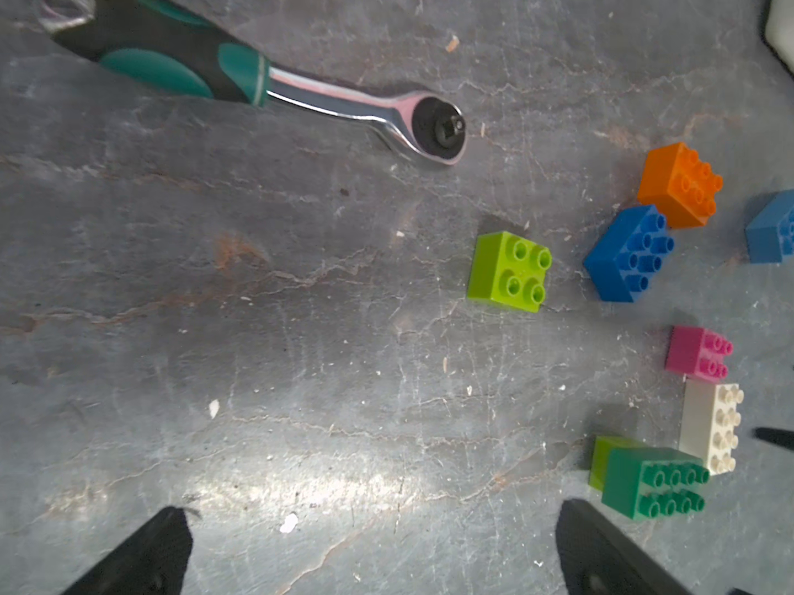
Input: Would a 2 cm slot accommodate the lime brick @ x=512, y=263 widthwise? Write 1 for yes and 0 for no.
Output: 0
